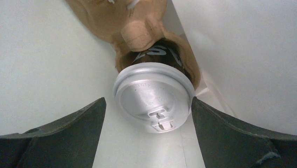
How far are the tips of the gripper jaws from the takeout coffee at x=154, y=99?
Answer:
9 mm.
